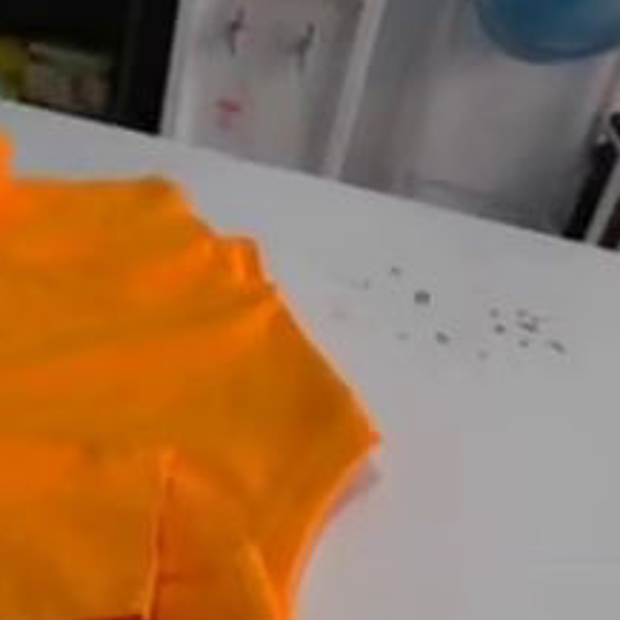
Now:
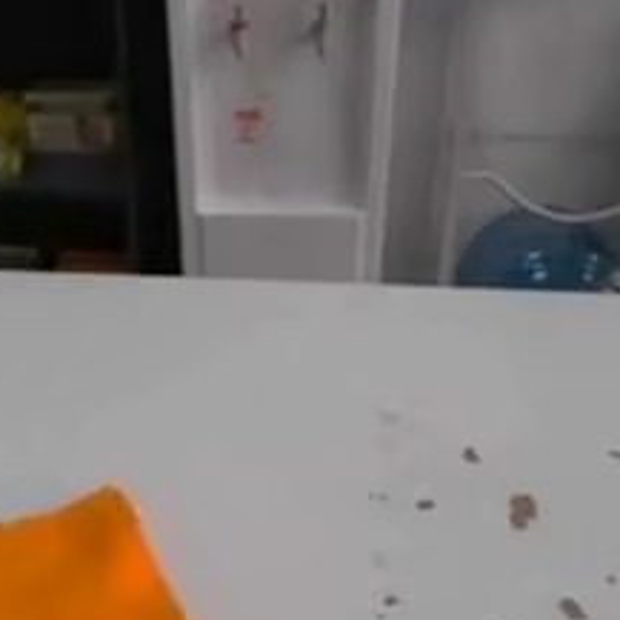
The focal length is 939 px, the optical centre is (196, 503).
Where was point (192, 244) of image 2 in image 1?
hidden
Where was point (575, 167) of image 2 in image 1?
hidden
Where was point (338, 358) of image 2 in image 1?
[317, 212]
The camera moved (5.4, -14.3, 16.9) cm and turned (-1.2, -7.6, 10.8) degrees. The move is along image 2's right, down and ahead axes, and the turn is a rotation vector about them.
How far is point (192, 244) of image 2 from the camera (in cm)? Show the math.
Same point in image 1: hidden, so can't triangulate
Depth by eye ≈ 139.1 cm
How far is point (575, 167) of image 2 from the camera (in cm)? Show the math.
Same point in image 1: hidden, so can't triangulate
Depth by eye ≈ 160.0 cm
